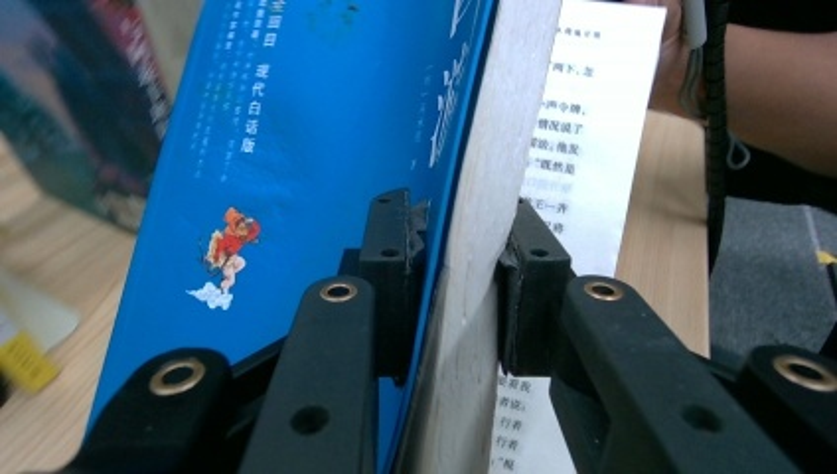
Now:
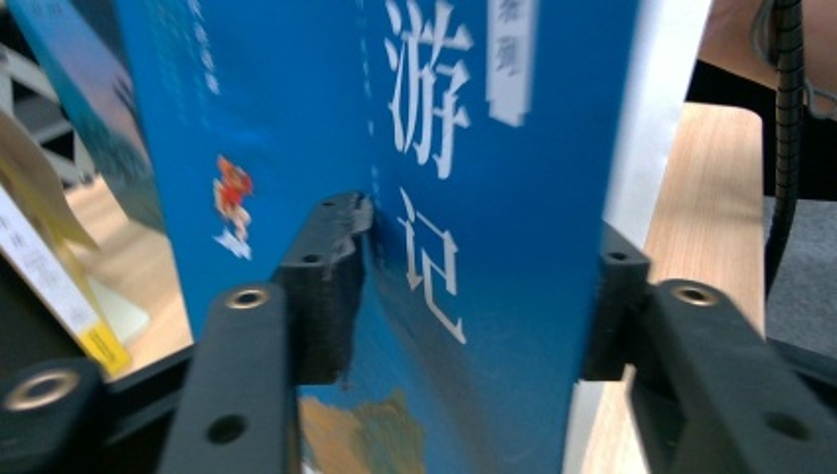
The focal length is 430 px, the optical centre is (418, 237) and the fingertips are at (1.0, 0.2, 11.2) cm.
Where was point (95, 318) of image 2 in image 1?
[12, 327]
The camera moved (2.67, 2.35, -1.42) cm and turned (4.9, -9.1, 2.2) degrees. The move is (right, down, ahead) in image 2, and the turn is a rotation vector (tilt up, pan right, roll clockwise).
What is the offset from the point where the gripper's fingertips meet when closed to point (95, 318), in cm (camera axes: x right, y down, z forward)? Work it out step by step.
In image 1: (12, 327)
Lens distortion: small
With the camera's turn undone = (12, 327) rotated by (-4.9, 9.1, -2.2) degrees = (122, 366)
Shift in y = 366 - 318 = 48 px
Pixels from centre = 366 - 237 = 129 px
Depth = (focal length · move down - pixels from centre · move ahead) / shift = (430 · 2.35 - 129 · (-1.42)) / 48 = (1010.5 - (-183.18)) / 48 = 1193.68 / 48 = 24.9 cm
Right of the camera ≈ -18.9 cm
Down from the camera ≈ 4.8 cm
From the fingertips = (right, down, depth) - fingertips = (-18.9, 4.8, 24.9) - (1.0, 0.2, 11.2) = (-19.9, 4.6, 13.7) cm
If I closed now, would that point be between the fingertips? no
